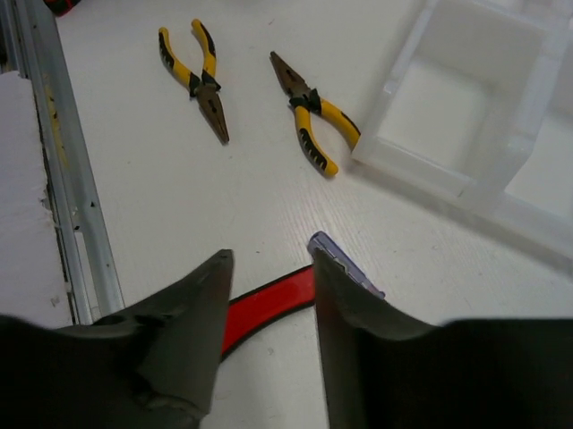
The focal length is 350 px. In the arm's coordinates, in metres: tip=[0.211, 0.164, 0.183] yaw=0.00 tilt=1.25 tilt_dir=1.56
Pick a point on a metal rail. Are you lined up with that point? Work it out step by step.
Metal rail: pixel (64, 162)
Going straight down, the gripper lands at: (270, 303)
Offset right in the picture ≈ -0.214 m
Offset up in the picture ≈ 0.141 m
Picture right, in the arm's axes = (cos(yaw), sin(yaw)) = (cos(0.00), sin(0.00)) = (1.000, 0.000)
Picture up, in the arm's axes = (-sin(yaw), cos(yaw)) = (0.000, 1.000)
Move = offset right · picture right + offset up · picture up = -0.214 · (1.000, 0.000) + 0.141 · (0.000, 1.000) = (-0.214, 0.141) m
Goal = tip + move = (0.211, 0.164) + (-0.214, 0.141) = (-0.003, 0.305) m
Distance to move = √((-0.214)² + 0.141²) = 0.256 m
Lined up (within 0.02 m)? 0.256 ≥ 0.02, so no
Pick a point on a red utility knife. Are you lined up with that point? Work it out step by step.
Red utility knife: pixel (269, 308)
Going straight down, the gripper lands at: (270, 303)
Offset right in the picture ≈ -0.001 m
Offset up in the picture ≈ -0.004 m
Picture right, in the arm's axes = (cos(yaw), sin(yaw)) = (cos(0.00), sin(0.00)) = (1.000, 0.000)
Picture up, in the arm's axes = (-sin(yaw), cos(yaw)) = (0.000, 1.000)
Move = offset right · picture right + offset up · picture up = -0.001 · (1.000, 0.000) + (-0.004) · (0.000, 1.000) = (-0.001, -0.004) m
Goal = tip + move = (0.211, 0.164) + (-0.001, -0.004) = (0.210, 0.160) m
Distance to move = √((-0.001)² + (-0.004)²) = 0.004 m
Lined up (within 0.02 m)? 0.004 < 0.02, so yes
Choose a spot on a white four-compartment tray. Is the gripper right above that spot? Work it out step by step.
White four-compartment tray: pixel (420, 174)
Going straight down, the gripper lands at: (270, 303)
Offset right in the picture ≈ 0.134 m
Offset up in the picture ≈ 0.116 m
Picture right, in the arm's axes = (cos(yaw), sin(yaw)) = (cos(0.00), sin(0.00)) = (1.000, 0.000)
Picture up, in the arm's axes = (-sin(yaw), cos(yaw)) = (0.000, 1.000)
Move = offset right · picture right + offset up · picture up = 0.134 · (1.000, 0.000) + 0.116 · (0.000, 1.000) = (0.134, 0.116) m
Goal = tip + move = (0.211, 0.164) + (0.134, 0.116) = (0.345, 0.280) m
Distance to move = √(0.134² + 0.116²) = 0.177 m
Lined up (within 0.02 m)? 0.177 ≥ 0.02, so no
